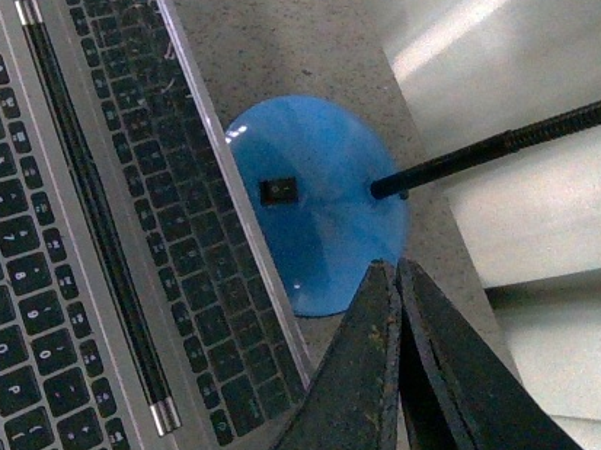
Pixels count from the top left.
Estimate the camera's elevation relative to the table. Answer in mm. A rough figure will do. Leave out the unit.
315

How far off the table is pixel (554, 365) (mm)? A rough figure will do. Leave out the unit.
30

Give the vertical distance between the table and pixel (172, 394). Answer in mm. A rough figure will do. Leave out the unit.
0

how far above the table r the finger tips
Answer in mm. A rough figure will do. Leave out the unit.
231

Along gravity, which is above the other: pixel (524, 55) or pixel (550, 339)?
pixel (524, 55)

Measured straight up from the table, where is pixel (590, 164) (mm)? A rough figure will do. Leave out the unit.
117

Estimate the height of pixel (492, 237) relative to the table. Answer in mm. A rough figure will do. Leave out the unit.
26

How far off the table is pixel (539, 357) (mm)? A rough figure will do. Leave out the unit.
19

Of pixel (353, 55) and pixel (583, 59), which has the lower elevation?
pixel (353, 55)

